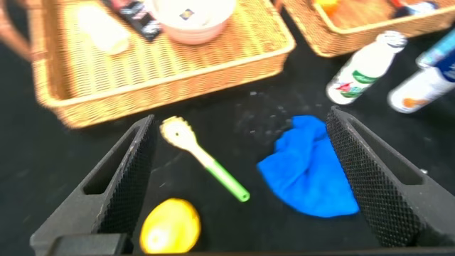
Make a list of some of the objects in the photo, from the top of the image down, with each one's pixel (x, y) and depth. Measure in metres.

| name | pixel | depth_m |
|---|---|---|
| pink bowl | [225, 13] | 0.404 |
| black packet | [135, 13] | 0.429 |
| wicker basket | [355, 24] | 0.530 |
| white bottle | [105, 32] | 0.398 |
| white bottle | [372, 61] | 0.345 |
| white plastic bottle | [429, 84] | 0.376 |
| wicker basket | [83, 85] | 0.387 |
| green handled pasta spoon | [175, 131] | 0.369 |
| blue cloth | [304, 171] | 0.327 |
| yellow lemon | [173, 226] | 0.268 |

